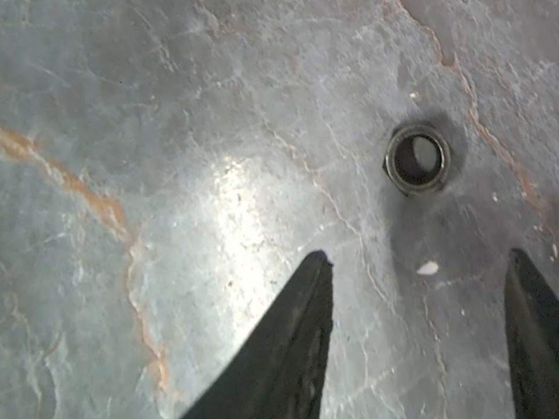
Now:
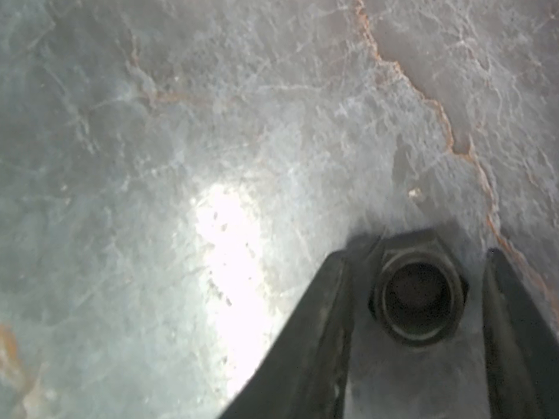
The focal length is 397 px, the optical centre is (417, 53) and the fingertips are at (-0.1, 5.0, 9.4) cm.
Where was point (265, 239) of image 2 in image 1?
[304, 131]
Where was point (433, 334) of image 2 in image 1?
[429, 184]
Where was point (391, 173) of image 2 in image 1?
[396, 81]
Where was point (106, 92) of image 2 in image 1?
[181, 26]
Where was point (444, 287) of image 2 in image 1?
[436, 153]
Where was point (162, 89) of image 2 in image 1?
[223, 23]
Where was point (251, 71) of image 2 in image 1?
[289, 8]
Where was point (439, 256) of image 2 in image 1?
[433, 131]
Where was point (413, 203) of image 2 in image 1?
[413, 102]
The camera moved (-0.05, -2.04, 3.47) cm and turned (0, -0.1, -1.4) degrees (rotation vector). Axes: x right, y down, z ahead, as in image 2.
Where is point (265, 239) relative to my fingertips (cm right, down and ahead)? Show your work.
In image 1: (304, 131)
Lens distortion: small
With the camera's turn undone = (304, 131) rotated by (0, 0.1, 1.4) degrees = (303, 128)
Shift in y = 128 - 239 = -111 px
Pixels from centre = 128 - 53 = 75 px
Depth = (focal length × move down - pixels from centre × move ahead) / shift = (397 × (-2.04) - 75 × 3.47) / (-111) = (-809.88 - 260.25) / (-111) = -1070.13 / (-111) = 9.6 cm
Right of the camera ≈ -3.7 cm
Down from the camera ≈ 4.2 cm
Offset = (right, down, depth) - fingertips = (-3.7, 4.2, 9.6) - (-0.1, 5.0, 9.4) = (-3.6, -0.8, 0.2) cm
Would the fingertips close on that exact spot? maybe
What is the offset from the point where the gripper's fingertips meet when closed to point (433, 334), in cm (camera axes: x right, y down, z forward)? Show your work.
In image 1: (429, 184)
Lens distortion: small
With the camera's turn undone = (429, 184) rotated by (0, 0.1, 1.4) degrees = (426, 184)
Shift in y = 184 - 334 = -150 px
Pixels from centre = 184 - 53 = 131 px
Depth = (focal length × move down - pixels from centre × move ahead) / shift = (397 × (-2.04) - 131 × 3.47) / (-150) = (-809.88 - 454.57) / (-150) = -1264.45 / (-150) = 8.4 cm
Right of the camera ≈ 0.4 cm
Down from the camera ≈ 5.6 cm
Offset = (right, down, depth) - fingertips = (0.4, 5.6, 8.4) - (-0.1, 5.0, 9.4) = (0.5, 0.6, -1.0) cm
Would the fingertips close on that exact spot? yes
